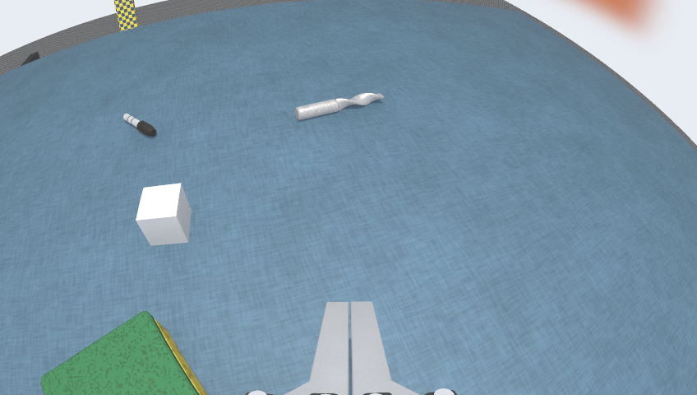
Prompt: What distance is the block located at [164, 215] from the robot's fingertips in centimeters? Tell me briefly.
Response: Estimated at 12.1 cm.

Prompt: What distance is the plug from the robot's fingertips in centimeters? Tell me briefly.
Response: Estimated at 24.4 cm.

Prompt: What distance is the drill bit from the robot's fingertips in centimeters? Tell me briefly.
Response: Estimated at 20.6 cm.

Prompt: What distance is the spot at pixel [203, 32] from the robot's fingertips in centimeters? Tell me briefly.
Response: Estimated at 44.6 cm.

